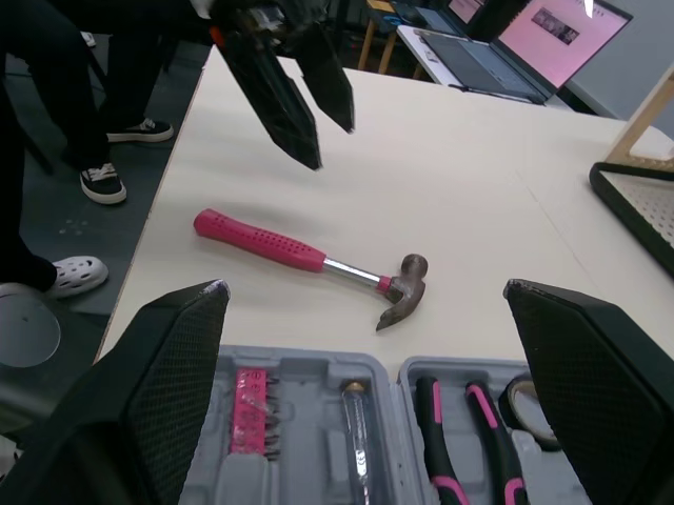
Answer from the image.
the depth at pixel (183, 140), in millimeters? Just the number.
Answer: 400
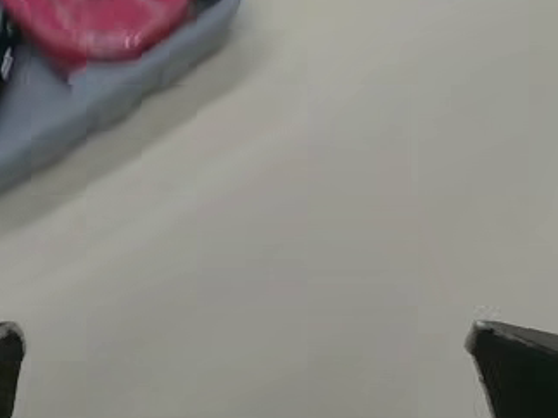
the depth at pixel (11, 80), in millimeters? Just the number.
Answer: 213
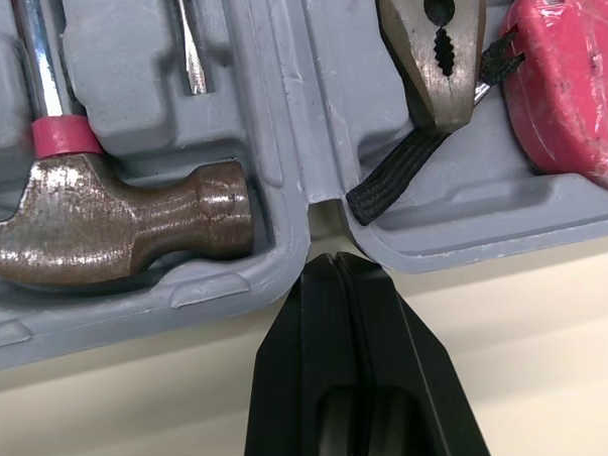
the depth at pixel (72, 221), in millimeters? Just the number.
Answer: 75
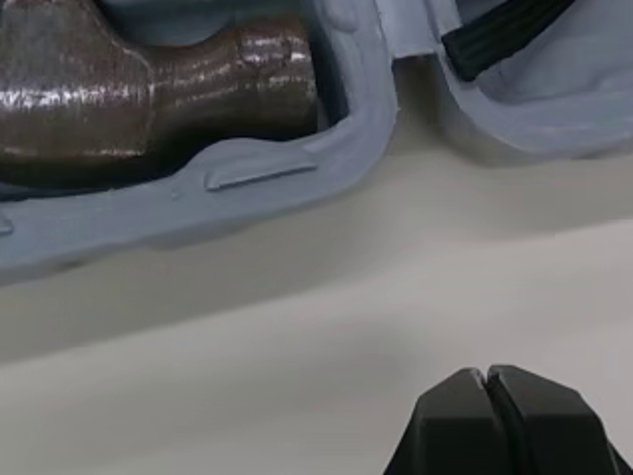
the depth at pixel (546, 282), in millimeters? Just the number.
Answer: 134
